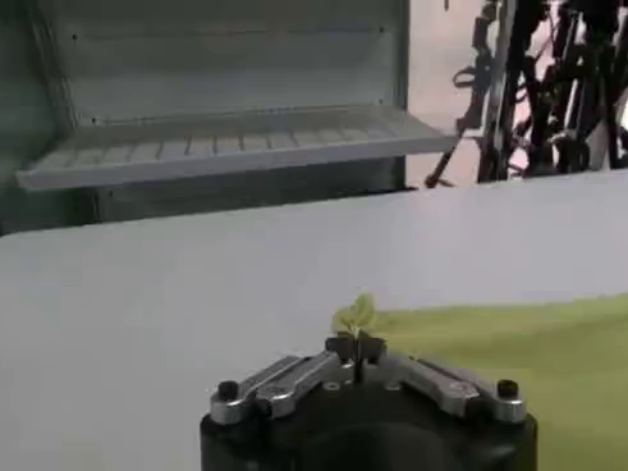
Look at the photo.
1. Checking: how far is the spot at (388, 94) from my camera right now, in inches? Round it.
49
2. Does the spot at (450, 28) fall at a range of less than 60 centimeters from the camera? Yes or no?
No.
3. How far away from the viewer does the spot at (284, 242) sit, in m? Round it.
0.39
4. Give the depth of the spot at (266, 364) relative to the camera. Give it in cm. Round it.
25
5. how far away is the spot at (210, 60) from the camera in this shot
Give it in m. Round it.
1.11
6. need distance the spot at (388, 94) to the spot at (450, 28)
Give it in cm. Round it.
26
